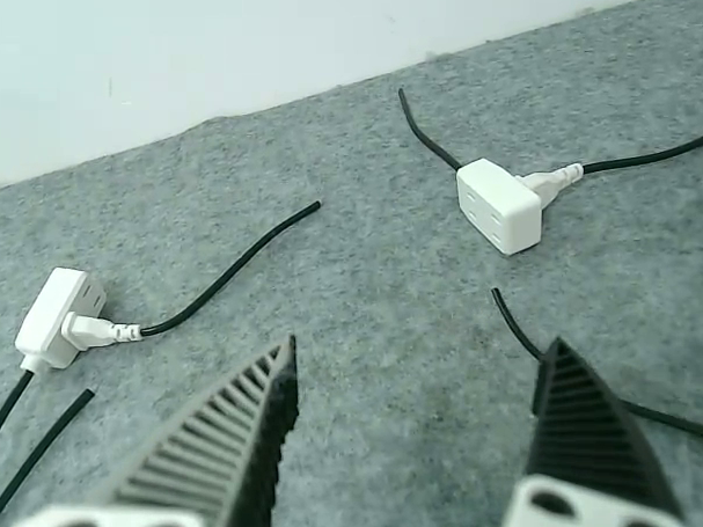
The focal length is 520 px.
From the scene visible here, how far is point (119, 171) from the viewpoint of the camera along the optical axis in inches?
15.71

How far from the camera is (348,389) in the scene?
0.229 meters

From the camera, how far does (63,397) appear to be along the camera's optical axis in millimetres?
262

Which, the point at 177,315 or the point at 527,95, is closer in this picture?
the point at 177,315

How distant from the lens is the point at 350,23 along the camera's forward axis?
1.256ft

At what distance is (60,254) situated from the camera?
344 millimetres

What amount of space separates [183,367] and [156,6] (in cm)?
25.3

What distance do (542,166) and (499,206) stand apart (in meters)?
0.072

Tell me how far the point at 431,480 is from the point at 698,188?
7.69 inches

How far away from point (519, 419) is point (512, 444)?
0.010 m

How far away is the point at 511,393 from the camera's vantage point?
0.212 m

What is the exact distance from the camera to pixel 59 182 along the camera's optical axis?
409mm

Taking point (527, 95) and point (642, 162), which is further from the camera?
point (527, 95)

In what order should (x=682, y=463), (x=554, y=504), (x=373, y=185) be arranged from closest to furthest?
(x=554, y=504) < (x=682, y=463) < (x=373, y=185)

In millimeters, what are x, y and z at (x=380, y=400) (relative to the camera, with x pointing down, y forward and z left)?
(58, 222, -12)

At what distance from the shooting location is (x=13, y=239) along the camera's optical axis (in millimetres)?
369

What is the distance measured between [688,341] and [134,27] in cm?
37.9

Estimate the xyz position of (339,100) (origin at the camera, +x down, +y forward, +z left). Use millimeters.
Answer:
(-125, 398, 9)

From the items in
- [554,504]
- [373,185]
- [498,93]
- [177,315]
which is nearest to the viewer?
[554,504]

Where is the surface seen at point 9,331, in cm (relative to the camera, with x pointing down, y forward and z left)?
(4.0, 30.4, 19.8)

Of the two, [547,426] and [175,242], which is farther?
[175,242]

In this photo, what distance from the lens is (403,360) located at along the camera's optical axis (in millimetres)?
233

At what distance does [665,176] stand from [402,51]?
0.215m
